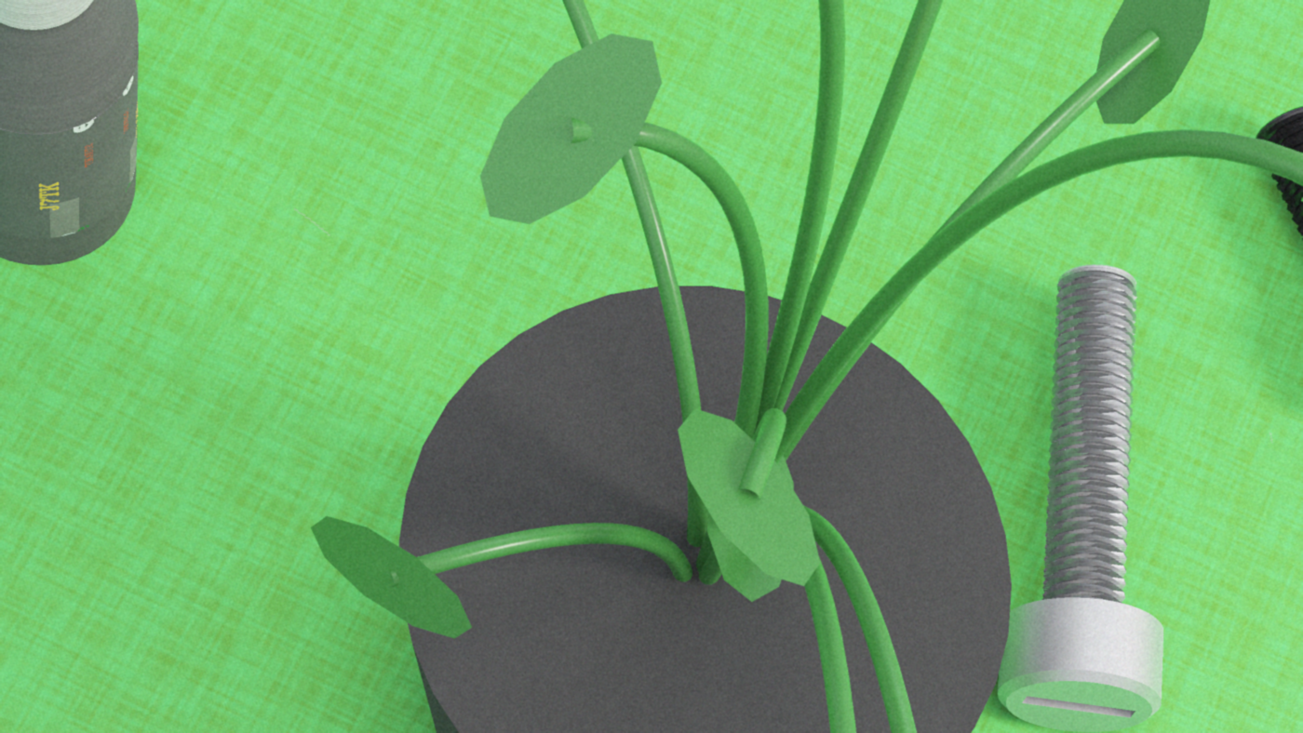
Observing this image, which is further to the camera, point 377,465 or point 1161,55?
point 377,465

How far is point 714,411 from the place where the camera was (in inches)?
29.05

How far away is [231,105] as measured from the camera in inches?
34.67

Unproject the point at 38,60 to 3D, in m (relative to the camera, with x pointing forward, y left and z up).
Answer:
(0.776, 0.134, 0.067)

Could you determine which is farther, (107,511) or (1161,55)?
(107,511)

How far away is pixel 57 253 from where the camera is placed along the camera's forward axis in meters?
0.851

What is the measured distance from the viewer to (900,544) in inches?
28.79

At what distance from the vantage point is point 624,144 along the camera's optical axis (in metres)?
0.533

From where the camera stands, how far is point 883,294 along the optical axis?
590 millimetres

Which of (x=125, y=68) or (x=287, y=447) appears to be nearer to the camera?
(x=125, y=68)

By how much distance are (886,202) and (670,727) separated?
226 mm

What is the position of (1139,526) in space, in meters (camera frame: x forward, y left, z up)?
(0.867, -0.120, -0.039)

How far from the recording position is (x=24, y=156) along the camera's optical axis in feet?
2.638

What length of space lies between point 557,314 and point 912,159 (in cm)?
18.6

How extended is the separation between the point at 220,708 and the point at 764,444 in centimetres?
26.7

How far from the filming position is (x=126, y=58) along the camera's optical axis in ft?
2.598

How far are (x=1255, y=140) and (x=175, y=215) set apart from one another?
0.423 metres
